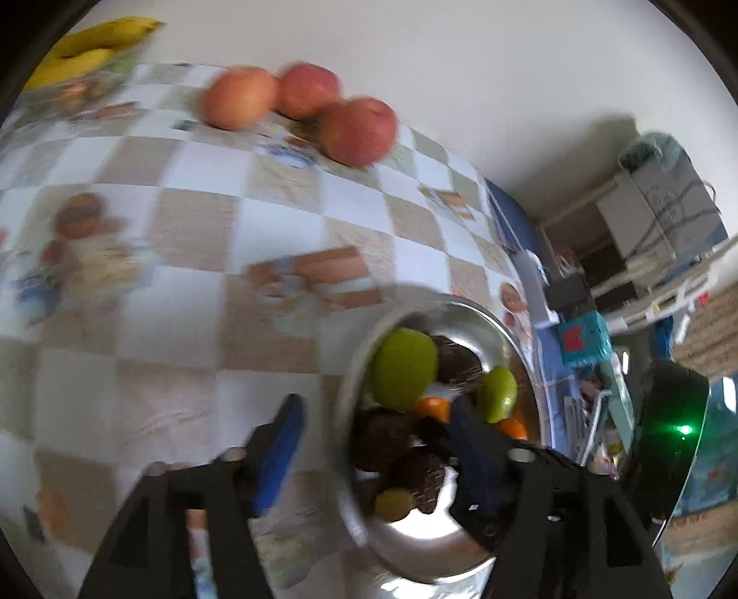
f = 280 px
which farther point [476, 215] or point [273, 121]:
point [476, 215]
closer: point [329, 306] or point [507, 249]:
point [329, 306]
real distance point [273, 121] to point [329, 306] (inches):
8.7
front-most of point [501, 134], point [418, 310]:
point [418, 310]
